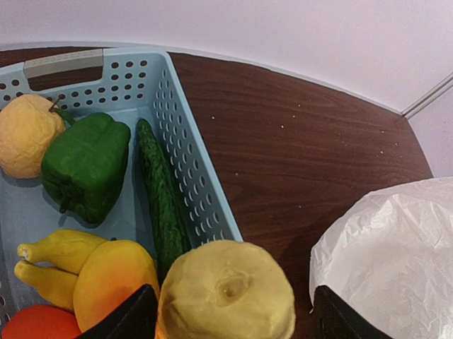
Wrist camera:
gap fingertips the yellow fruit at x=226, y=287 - 1 cm
